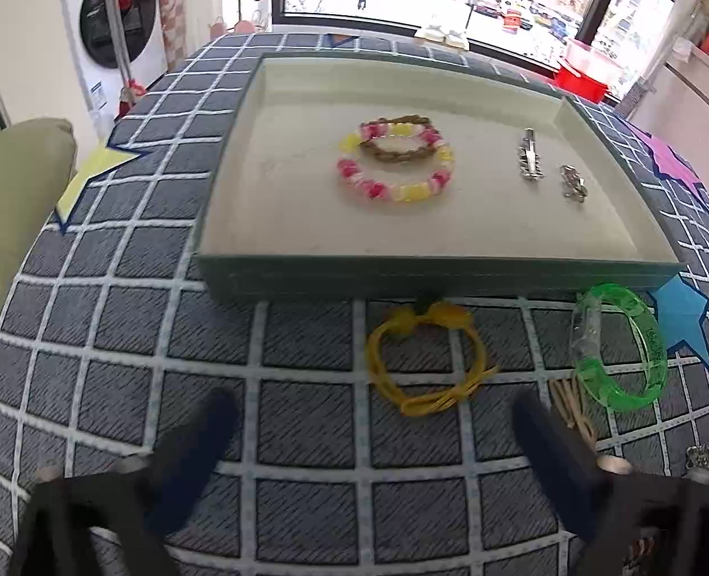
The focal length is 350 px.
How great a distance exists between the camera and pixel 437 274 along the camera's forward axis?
13.9 cm

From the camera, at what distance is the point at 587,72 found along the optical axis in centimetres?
122.8

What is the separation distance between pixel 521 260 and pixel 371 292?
0.07m

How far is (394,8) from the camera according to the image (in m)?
1.46

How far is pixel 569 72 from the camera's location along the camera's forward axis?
1.29 meters

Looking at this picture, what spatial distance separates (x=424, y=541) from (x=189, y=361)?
0.12 meters

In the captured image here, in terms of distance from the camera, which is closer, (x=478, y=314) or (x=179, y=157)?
(x=478, y=314)

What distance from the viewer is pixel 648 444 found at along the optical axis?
0.12 metres

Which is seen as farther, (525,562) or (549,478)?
(525,562)

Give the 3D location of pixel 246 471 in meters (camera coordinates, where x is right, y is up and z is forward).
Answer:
(-0.041, -0.068, 0.113)

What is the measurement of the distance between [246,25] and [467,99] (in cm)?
157.3

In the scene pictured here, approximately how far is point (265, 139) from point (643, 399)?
273 mm

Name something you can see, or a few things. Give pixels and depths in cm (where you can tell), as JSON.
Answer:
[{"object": "green-walled tray", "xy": [425, 277], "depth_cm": 14.1}, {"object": "silver clip", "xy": [529, 161], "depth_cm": 22.3}, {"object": "pink-and-yellow bead bracelet", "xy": [395, 171]}, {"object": "yellow cord bracelet", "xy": [425, 358]}, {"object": "green bangle", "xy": [621, 347]}]

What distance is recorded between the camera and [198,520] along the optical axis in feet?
0.33

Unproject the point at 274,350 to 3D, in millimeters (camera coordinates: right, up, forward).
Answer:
(-33, -26, 140)

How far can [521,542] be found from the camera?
0.336ft

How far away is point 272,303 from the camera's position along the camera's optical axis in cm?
15.1

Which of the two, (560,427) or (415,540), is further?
(415,540)
